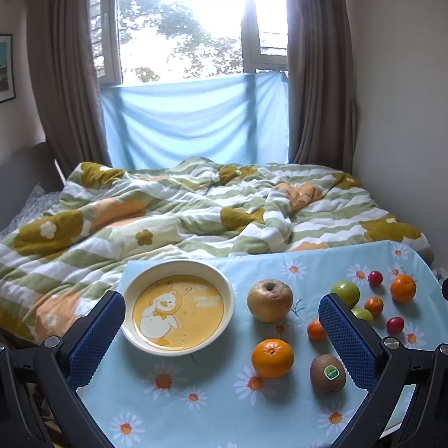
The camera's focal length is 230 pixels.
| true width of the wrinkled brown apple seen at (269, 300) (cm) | 7.2 |
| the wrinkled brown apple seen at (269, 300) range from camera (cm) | 31.9 |
